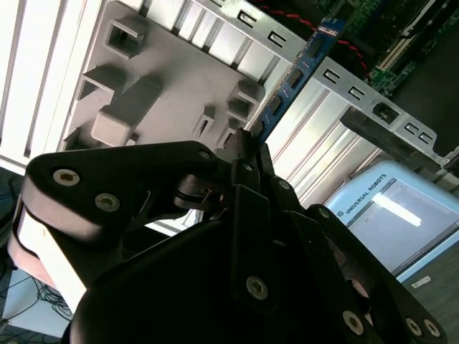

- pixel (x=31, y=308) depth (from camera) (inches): 67.9
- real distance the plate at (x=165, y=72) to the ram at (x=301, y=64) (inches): 9.4
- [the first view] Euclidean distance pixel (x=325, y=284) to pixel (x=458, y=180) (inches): 18.3
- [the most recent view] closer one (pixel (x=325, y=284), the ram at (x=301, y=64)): pixel (x=325, y=284)
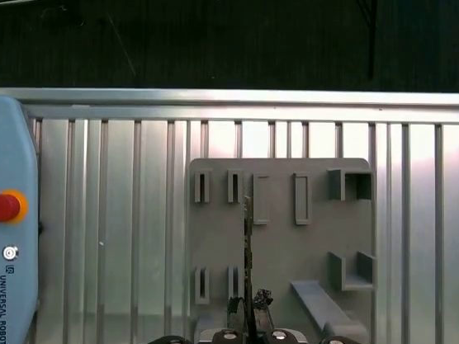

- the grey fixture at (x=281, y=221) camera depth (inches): 14.7
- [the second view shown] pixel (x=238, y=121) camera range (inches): 15.2
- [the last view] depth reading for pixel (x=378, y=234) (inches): 15.0
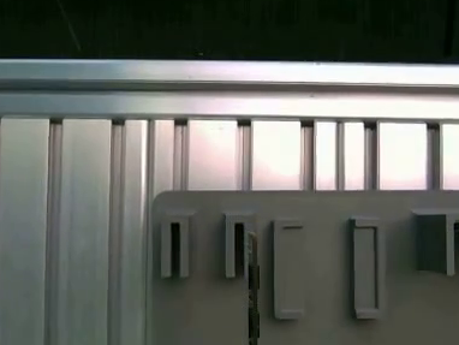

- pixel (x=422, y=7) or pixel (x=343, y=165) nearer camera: pixel (x=343, y=165)
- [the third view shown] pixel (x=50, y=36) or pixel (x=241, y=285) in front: pixel (x=241, y=285)
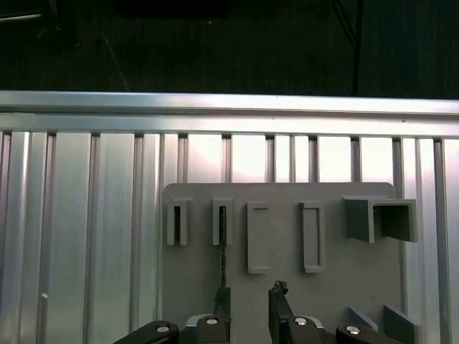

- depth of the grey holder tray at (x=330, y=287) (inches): 9.7
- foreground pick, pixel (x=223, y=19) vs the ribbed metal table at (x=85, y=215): ribbed metal table at (x=85, y=215)
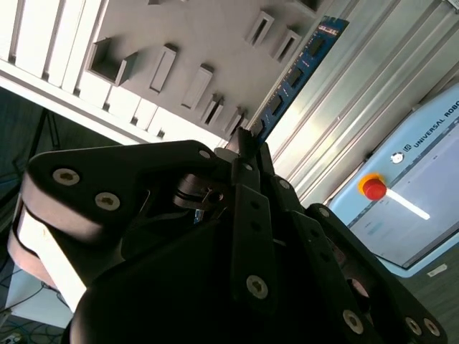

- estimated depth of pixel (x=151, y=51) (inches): 13.0
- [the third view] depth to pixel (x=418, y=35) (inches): 43.7
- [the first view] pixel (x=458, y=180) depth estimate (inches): 16.4
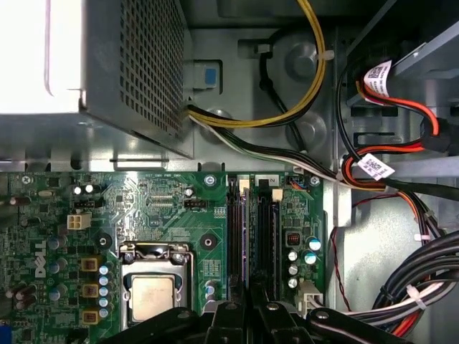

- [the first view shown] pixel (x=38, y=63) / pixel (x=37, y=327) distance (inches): 84.0
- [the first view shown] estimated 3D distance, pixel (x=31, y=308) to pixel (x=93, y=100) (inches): 76.8
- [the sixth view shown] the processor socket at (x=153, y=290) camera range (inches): 7.6
